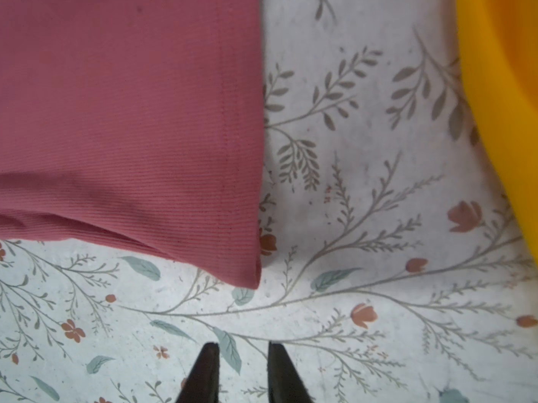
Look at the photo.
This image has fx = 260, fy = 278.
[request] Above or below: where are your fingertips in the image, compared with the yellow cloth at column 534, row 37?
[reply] Below.
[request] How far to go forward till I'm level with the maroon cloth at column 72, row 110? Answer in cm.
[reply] Approximately 6.0cm.
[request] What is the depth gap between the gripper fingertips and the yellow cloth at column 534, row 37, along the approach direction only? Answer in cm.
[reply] Approximately 2.4cm.
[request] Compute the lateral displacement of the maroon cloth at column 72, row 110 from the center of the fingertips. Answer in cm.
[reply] Left by 7.8cm.
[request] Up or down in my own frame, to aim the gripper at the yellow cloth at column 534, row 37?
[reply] Up.
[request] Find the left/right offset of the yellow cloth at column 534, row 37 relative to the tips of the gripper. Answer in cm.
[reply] Right by 8.2cm.
